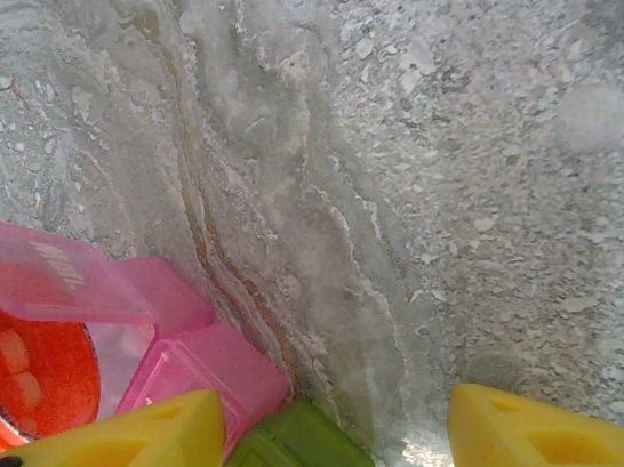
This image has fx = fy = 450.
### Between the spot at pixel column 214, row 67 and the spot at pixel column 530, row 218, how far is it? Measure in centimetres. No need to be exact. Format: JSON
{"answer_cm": 8}

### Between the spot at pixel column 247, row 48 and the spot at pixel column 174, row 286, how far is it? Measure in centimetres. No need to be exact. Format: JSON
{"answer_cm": 6}

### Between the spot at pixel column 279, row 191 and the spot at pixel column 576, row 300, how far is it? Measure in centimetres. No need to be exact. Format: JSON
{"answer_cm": 7}

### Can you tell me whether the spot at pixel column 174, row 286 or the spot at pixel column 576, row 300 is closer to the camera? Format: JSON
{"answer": "spot at pixel column 576, row 300"}

